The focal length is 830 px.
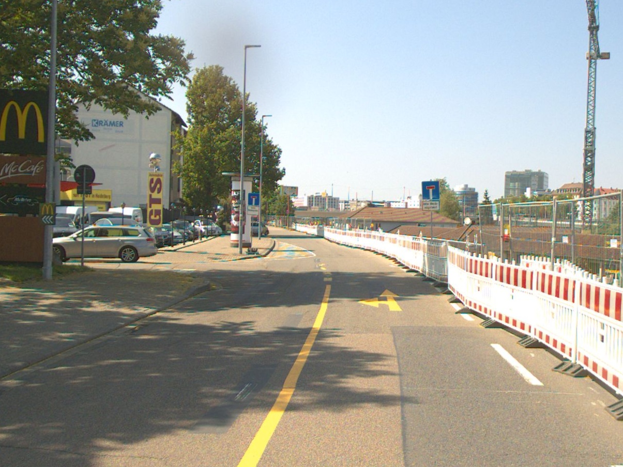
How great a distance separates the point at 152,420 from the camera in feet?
22.9

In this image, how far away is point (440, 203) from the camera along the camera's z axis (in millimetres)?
27283

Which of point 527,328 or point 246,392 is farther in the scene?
point 527,328

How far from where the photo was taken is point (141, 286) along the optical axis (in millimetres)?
20115

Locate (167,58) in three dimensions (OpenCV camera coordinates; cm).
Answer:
(-427, -498, 2525)

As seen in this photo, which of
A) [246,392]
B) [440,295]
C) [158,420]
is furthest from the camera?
[440,295]

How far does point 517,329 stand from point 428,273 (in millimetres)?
11233

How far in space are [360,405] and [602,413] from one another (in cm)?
216

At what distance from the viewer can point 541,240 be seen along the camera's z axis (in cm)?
1323

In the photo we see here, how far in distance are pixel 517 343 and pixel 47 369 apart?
608cm

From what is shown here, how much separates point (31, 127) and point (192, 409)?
53.1 feet

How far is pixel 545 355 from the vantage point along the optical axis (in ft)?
34.3

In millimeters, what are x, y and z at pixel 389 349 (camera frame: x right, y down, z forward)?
(1006, 1433, 10737)

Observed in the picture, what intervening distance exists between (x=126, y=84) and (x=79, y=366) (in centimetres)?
1692

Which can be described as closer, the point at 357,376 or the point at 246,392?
the point at 246,392

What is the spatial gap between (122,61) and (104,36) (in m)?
1.03

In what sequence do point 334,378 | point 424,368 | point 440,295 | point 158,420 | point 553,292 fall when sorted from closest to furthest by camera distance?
point 158,420
point 334,378
point 424,368
point 553,292
point 440,295

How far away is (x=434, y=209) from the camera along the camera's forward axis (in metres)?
27.6

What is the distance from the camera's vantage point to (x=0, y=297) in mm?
16647

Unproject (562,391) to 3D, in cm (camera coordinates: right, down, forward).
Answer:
(245, 148, 802)

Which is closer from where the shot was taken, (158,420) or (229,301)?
(158,420)

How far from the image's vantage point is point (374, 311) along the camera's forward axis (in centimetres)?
1584

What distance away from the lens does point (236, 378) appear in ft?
28.8
